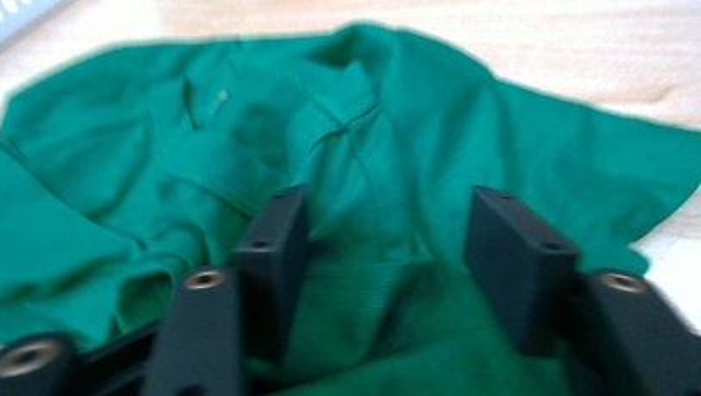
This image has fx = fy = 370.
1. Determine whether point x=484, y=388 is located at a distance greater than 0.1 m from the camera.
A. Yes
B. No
B
